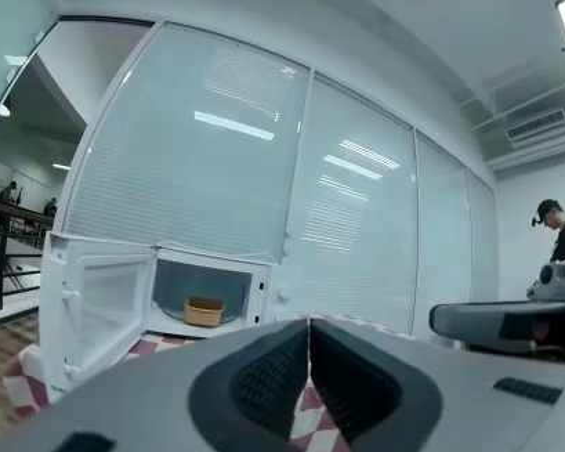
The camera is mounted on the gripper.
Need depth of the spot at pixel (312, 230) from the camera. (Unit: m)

1.132 m

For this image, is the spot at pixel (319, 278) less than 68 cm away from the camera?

no

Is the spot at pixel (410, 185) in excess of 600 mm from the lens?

yes

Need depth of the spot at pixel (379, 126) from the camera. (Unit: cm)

144.6 cm

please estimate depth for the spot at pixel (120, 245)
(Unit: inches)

13.5 in

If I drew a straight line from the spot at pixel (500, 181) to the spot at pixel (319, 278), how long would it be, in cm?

378.4 cm

